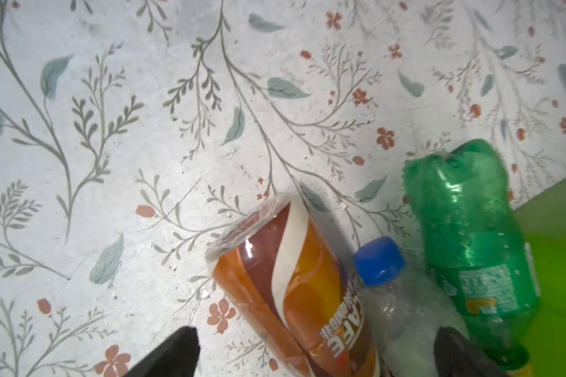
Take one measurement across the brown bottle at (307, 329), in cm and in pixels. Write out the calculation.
Real size ≈ 5.1 cm
Opposite edges: (273, 354), (358, 295)
Size in pixels = √((358 − 273)² + (354 − 295)²) = 103 px
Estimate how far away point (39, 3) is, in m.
0.144
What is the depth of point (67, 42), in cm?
14.7
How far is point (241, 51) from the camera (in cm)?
17.1
